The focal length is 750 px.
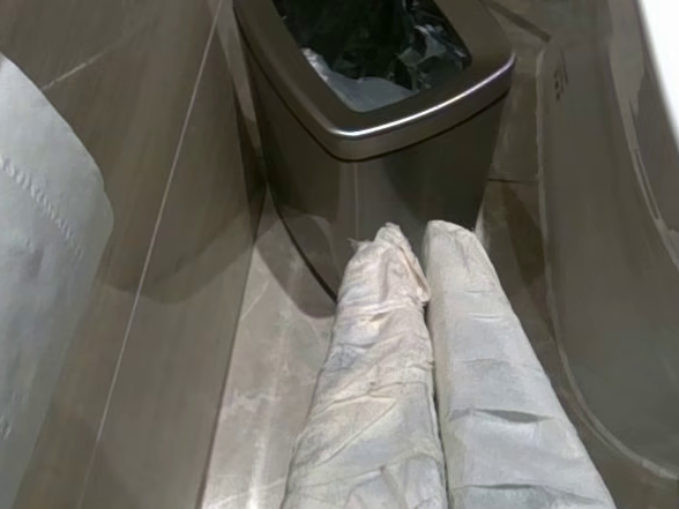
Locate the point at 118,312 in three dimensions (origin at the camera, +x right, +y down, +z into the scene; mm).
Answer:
(-142, 38, 481)

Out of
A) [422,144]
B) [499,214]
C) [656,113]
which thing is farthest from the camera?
[499,214]

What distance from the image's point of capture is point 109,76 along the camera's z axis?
43.6cm

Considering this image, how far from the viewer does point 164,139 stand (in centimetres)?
54.4

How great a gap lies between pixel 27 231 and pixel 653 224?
1.261ft

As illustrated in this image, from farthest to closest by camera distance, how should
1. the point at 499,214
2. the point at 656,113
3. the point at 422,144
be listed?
the point at 499,214 → the point at 422,144 → the point at 656,113

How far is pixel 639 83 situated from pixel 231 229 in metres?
0.430

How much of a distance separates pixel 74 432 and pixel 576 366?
1.578 ft

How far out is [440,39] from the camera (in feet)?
2.106

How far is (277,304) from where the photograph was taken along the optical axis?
82.7cm

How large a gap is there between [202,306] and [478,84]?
0.305m

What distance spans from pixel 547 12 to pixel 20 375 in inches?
38.92

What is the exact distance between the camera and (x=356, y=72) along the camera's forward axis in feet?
2.258

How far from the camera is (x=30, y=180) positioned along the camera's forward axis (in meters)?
0.179

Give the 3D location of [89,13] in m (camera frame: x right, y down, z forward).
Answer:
(-0.132, -0.127, 0.402)

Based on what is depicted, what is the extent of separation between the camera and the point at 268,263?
853 millimetres

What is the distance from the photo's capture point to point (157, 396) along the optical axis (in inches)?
22.53

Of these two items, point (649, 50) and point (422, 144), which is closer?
point (649, 50)

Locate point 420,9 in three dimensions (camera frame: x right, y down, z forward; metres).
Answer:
(0.071, -0.211, 0.657)

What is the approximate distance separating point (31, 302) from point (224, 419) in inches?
23.36

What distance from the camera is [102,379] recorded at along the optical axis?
1.531 feet

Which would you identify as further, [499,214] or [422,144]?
[499,214]

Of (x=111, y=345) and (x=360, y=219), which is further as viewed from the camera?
(x=360, y=219)
